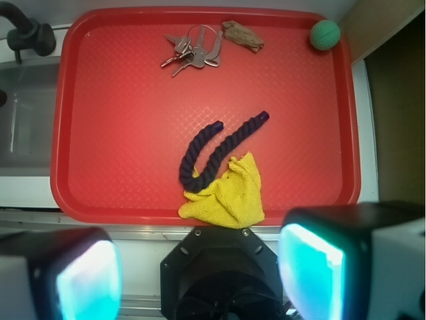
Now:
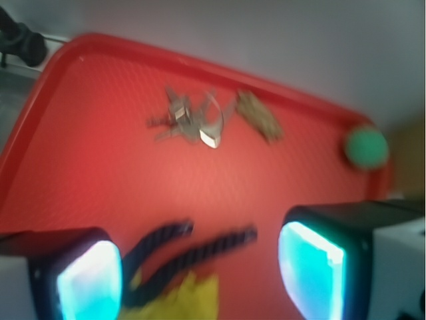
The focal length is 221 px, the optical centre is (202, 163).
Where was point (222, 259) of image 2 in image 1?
[250, 140]
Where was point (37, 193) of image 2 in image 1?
[96, 144]
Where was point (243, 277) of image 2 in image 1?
[269, 147]
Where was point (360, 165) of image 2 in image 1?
[324, 47]
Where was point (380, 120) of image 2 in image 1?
[328, 13]
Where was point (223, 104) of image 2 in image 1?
[213, 34]
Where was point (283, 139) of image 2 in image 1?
[264, 46]
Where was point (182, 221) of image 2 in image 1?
[214, 123]
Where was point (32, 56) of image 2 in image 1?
[46, 44]
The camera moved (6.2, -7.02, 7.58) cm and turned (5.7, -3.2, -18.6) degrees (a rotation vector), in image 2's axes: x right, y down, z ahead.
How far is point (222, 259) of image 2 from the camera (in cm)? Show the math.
Match in image 1: (250, 140)
Lens distortion: small
Corrected for the turn = (250, 140) rotated by (-5.7, 3.2, 18.6) degrees = (264, 180)
Disparity in y = 180 - 259 = -79 px
Pixels from centre = 180 - 163 = 17 px
Depth = (focal length × move down - pixels from centre × move ahead) / disparity = (221 × (-7.02) - 17 × 7.58) / (-79) = (-1551.42 - 128.86) / (-79) = -1680.28 / (-79) = 21.3 cm
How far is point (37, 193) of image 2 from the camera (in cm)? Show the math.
Match in image 1: (96, 144)
Lens distortion: too large to triangulate
Estimated depth ≈ 22.5 cm
